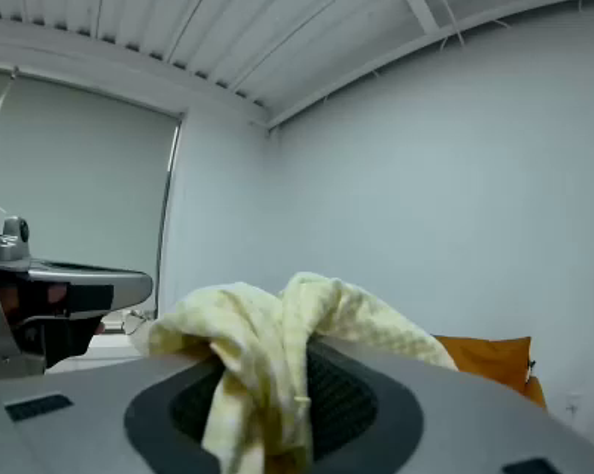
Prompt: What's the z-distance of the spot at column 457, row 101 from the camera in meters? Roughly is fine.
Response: 1.1 m.

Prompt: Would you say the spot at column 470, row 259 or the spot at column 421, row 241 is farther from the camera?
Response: The spot at column 421, row 241.

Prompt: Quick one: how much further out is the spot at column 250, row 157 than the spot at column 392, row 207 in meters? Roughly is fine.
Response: 0.7 m.

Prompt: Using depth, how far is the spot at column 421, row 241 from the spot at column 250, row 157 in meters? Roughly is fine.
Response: 1.8 m.

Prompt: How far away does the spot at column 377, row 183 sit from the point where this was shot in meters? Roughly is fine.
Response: 1.5 m.

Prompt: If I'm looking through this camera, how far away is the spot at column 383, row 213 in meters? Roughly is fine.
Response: 1.5 m.

